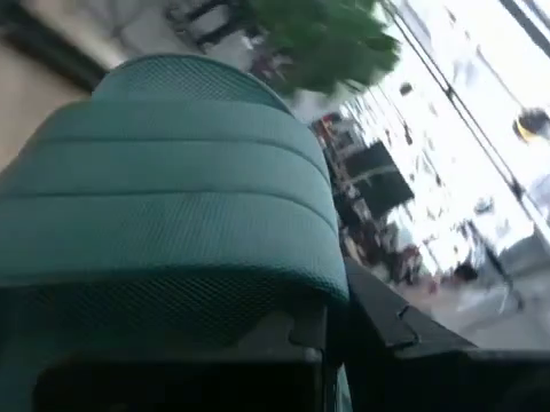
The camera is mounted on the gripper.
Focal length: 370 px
Say the depth of the spot at pixel (511, 177).
Answer:
It's about 368.2cm away.
What's the depth to the spot at pixel (297, 242)?
Answer:
Depth: 8.1cm.
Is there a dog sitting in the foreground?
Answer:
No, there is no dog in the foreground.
What's the distance between the spot at pixel (86, 30) and the spot at (190, 218)?
Answer:
About 65.2cm apart.
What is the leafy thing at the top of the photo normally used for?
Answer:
A leafy plant like that is normally used to decorate a room.
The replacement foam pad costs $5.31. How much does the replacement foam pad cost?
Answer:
$5.31
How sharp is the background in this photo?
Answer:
Blurry, with bright areas washed out
The spot at (190, 218) — depth?
Answer:
It's roughly 8.1cm from the lens.
